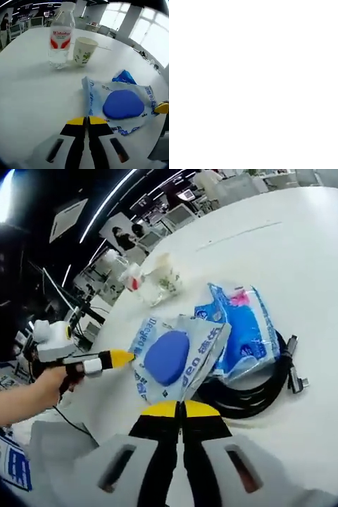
1. What's the distance from my viewpoint to the blue-and-pink packet seen at column 244, row 331? Roughly is fine.
143 mm.
2. Which has more distance from the camera: the spot at pixel column 61, row 291 or the spot at pixel column 163, row 241?
The spot at pixel column 163, row 241.
3. what is distance of the spot at pixel column 263, row 375 to the camera
Roughly is fine.
125 mm.
4. The spot at pixel column 192, row 211 — depth? Roughly is fine.
1829 mm.
